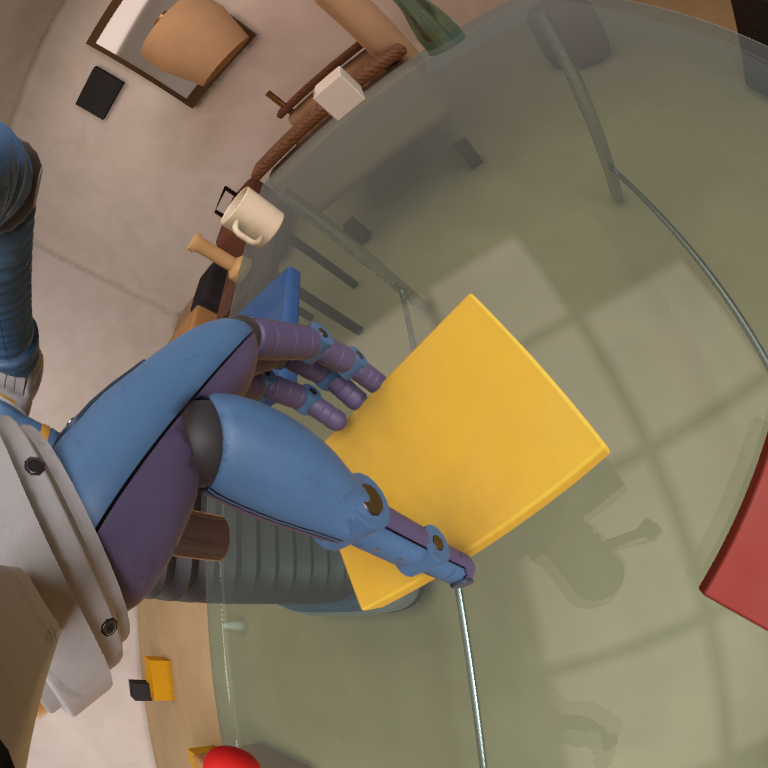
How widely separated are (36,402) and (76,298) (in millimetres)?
1344

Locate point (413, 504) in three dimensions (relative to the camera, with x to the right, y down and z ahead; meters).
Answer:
(0.015, 0.060, 0.176)

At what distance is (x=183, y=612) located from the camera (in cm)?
183.8

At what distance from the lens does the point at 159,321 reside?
13.061 ft

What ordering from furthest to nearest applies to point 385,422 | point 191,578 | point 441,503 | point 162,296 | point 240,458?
1. point 162,296
2. point 191,578
3. point 385,422
4. point 441,503
5. point 240,458

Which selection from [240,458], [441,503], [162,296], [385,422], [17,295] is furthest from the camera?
[162,296]

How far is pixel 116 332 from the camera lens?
134.73 inches

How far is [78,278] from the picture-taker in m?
3.152

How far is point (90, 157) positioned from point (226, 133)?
142.9cm

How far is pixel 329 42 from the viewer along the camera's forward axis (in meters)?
1.953

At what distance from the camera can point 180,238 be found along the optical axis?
10.839 ft

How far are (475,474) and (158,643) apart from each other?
3.222 metres

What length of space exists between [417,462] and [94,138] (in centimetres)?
398.5

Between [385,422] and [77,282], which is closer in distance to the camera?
[385,422]

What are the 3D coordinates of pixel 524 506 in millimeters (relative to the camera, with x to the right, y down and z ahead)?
(58, 50, 139)

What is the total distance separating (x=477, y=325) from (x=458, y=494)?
8.5 cm

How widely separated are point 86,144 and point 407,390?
4022mm

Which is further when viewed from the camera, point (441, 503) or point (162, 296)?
point (162, 296)

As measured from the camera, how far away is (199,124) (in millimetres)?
2338

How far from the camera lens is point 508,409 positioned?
158 millimetres

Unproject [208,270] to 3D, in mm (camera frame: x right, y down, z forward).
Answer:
(-1531, -990, 2863)

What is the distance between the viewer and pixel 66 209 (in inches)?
100.63

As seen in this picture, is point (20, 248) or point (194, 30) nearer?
point (20, 248)
